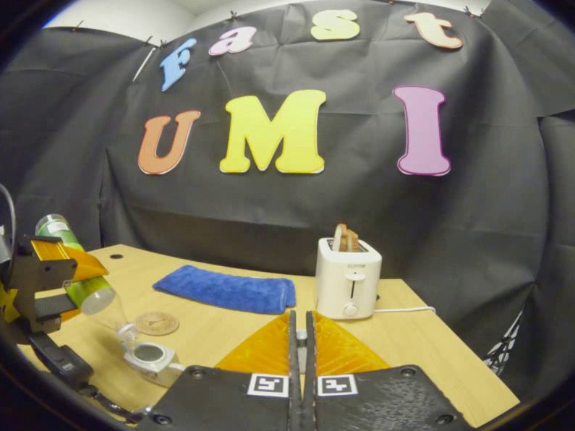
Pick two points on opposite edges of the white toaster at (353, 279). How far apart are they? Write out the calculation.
Physical size ≈ 12.2 cm
Edge pixels: (316, 277), (378, 282)
Apparent size = √((378 − 316)² + (282 − 277)²) = 62 px
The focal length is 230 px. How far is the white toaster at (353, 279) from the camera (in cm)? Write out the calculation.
Depth = focal length × physical size / apparent size = 230 × 12.2 / 62 = 45.3 cm
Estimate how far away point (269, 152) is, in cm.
70.2
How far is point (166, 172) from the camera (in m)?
0.804
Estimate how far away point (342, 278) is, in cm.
41.8
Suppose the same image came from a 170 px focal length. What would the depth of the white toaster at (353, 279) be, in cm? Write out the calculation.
Depth = focal length × physical size / apparent size = 170 × 12.2 / 62 = 33.5 cm
